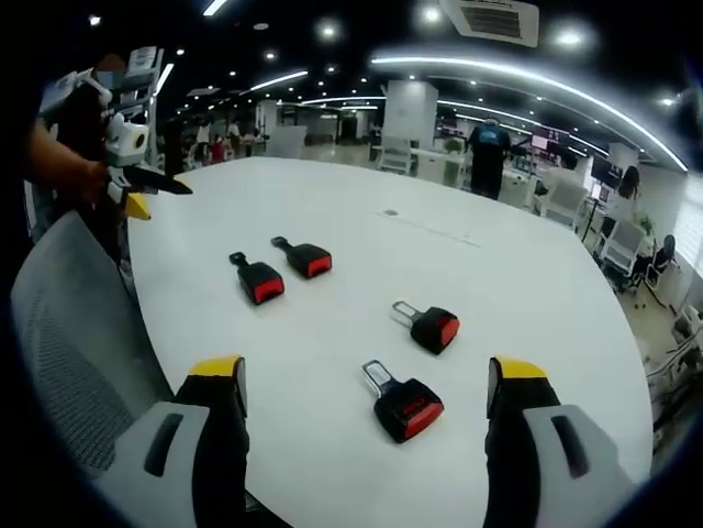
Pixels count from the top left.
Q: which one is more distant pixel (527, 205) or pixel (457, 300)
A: Pixel (527, 205) sits farther back.
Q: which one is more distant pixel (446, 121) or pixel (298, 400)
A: Pixel (446, 121) sits farther back.
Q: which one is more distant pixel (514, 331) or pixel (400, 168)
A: Pixel (400, 168) sits farther back.
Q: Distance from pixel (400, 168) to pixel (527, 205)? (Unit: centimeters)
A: Roughly 191.4 cm in a straight line.
